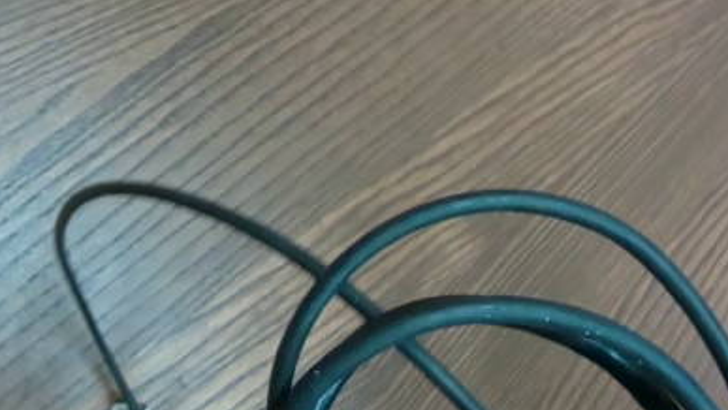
From where the picture was taken, pixel [431, 164] is about 368 millimeters away.
The direct distance between pixel [377, 362] and pixel [431, 164] works out to 121 millimeters.
The camera depth at pixel [377, 362] is 318 millimeters.
Depth-wise, of pixel [540, 403] and pixel [83, 269], the nearer is pixel [83, 269].
The picture puts pixel [132, 367] at a depth of 255 millimeters.
The camera sees pixel [132, 403] at a depth of 249 millimeters.
The distance separating pixel [83, 269] and pixel [283, 61] is roughly 153 millimeters.
The segment joining pixel [540, 403] and pixel [132, 403] has a length of 237 millimeters.
